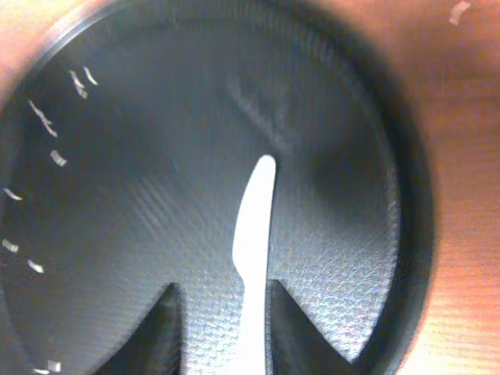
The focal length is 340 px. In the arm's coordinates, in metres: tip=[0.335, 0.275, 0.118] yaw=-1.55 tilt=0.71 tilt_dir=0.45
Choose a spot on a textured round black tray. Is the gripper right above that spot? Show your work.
Textured round black tray: at (227, 81)
Going straight down, the gripper lands at: (293, 281)
Gap right in the picture ≈ -0.042 m
Gap up in the picture ≈ 0.139 m
Picture right, in the arm's axes = (cos(yaw), sin(yaw)) = (cos(-1.55), sin(-1.55)) = (0.021, -1.000)
Picture up, in the arm's axes = (-sin(yaw), cos(yaw)) = (1.000, 0.021)
Move = gap right · picture right + gap up · picture up = -0.042 · (0.021, -1.000) + 0.139 · (1.000, 0.021) = (0.138, 0.045) m
New position = tip + move = (0.335, 0.275) + (0.138, 0.045) = (0.473, 0.320) m
Distance to move = √(0.138² + 0.045²) = 0.145 m
Lined up (within 0.02 m)? 0.145 ≥ 0.02, so no
